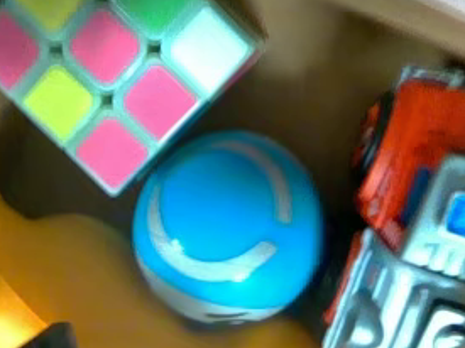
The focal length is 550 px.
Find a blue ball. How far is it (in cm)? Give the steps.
Pixel: (229, 210)
Edges: (227, 132), (227, 323)
Apparent size = 323 - 132 = 191 px
Physical size ~ 5.6 cm
Distance = focal length * physical size / apparent size = 550 * 5.6 / 191 = 16.1 cm
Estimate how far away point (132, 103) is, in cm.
14.2
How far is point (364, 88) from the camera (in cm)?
19.2
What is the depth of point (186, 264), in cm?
15.1
